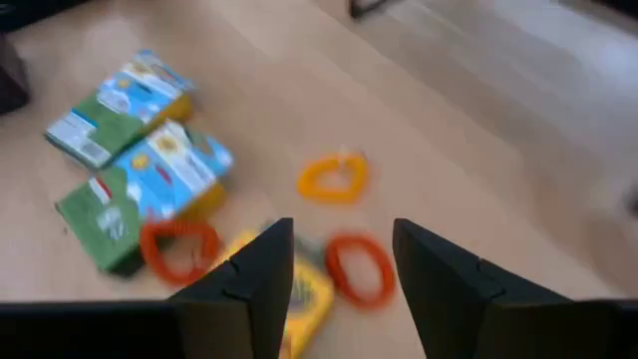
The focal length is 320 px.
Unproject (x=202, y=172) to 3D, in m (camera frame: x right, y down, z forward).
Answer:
(-0.085, -0.004, 0.240)

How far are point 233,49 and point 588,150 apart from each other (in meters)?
0.347

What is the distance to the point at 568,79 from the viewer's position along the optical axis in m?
0.310

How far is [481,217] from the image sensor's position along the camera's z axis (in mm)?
244

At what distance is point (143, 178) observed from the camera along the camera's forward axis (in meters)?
0.239

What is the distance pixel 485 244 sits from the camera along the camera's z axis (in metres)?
0.234

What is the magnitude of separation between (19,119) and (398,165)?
14.16 inches

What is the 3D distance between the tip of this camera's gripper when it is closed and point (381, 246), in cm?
13.5

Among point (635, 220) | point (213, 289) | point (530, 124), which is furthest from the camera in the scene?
point (530, 124)

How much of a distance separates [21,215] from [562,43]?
528mm

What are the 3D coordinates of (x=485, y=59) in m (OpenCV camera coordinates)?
(0.171, -0.120, 0.326)

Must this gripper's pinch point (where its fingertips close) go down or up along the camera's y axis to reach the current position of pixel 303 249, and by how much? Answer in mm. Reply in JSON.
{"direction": "down", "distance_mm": 34}

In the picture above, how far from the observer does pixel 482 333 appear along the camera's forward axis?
60 mm

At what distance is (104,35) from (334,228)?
0.349 m

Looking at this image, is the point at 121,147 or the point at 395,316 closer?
the point at 395,316

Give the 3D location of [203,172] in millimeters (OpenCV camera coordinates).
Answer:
(-84, -4, 240)

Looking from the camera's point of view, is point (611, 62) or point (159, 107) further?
point (611, 62)

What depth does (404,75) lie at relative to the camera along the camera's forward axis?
0.319 m

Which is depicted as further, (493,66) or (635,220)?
(493,66)

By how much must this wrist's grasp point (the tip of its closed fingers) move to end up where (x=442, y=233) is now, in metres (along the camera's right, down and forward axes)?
(0.082, 0.023, 0.130)

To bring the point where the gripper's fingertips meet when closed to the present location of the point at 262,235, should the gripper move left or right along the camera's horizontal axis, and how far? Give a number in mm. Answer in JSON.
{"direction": "left", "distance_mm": 25}

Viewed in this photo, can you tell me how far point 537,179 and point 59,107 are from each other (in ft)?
1.445

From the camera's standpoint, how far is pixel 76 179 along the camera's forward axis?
27.4cm

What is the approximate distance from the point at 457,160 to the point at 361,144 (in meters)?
0.081

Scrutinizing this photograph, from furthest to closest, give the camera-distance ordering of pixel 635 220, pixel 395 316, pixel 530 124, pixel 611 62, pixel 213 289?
pixel 611 62
pixel 530 124
pixel 635 220
pixel 395 316
pixel 213 289

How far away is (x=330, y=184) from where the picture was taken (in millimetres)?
262

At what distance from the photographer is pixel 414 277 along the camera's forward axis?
0.293ft
